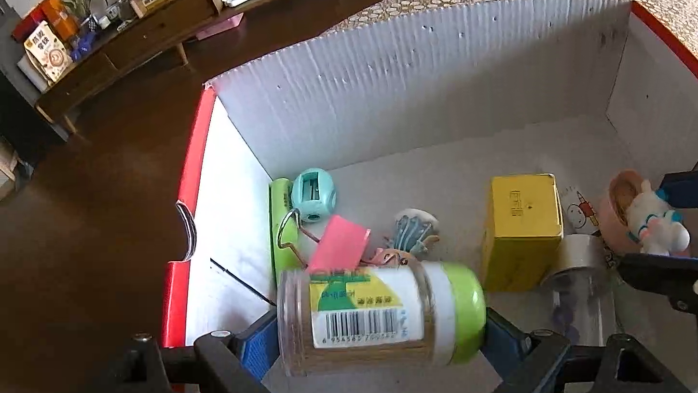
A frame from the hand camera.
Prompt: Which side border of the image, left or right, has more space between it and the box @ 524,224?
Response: left

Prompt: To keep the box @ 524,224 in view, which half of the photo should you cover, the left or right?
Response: left

